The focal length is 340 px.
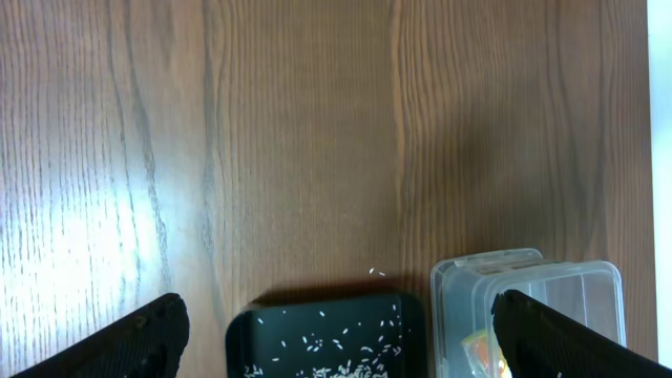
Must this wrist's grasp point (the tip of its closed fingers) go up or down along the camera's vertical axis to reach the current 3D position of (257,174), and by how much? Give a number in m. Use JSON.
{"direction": "up", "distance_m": 0.049}

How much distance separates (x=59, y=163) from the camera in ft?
1.00

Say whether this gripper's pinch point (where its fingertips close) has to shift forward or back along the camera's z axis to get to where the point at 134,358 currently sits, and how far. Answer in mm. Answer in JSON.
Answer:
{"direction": "back", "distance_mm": 23}

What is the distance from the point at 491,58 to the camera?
0.40m

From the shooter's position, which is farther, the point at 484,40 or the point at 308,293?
the point at 484,40

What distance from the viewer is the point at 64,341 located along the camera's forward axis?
1.008ft

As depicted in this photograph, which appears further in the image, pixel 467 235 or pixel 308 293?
pixel 467 235

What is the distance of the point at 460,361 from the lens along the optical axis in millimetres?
374

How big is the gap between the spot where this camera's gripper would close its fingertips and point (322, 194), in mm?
262

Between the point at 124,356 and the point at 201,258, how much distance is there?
0.28 m

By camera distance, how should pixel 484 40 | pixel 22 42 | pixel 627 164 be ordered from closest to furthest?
pixel 22 42, pixel 484 40, pixel 627 164

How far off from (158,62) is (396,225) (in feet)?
0.95

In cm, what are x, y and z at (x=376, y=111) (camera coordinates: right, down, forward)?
(4.1, -8.4, 36.7)

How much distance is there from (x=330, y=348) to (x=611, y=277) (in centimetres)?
27.4

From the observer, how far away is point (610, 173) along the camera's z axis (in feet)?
1.41

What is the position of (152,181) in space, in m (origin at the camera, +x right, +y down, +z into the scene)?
(-0.176, -0.008, 0.321)

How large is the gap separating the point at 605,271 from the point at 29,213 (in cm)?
52.1

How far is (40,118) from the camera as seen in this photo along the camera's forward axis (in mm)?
303

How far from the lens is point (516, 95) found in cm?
40.2

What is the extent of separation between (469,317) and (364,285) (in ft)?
0.37

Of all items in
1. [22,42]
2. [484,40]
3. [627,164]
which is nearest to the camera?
[22,42]

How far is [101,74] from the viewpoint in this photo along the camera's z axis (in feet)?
1.03

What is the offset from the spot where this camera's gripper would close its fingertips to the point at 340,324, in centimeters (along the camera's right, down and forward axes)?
(0.4, 10.7, 25.9)

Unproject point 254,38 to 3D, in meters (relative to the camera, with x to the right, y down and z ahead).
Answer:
(-0.084, -0.152, 0.340)

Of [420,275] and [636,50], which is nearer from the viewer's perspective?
[420,275]

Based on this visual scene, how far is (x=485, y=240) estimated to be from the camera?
39.2 centimetres

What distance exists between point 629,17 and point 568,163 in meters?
0.21
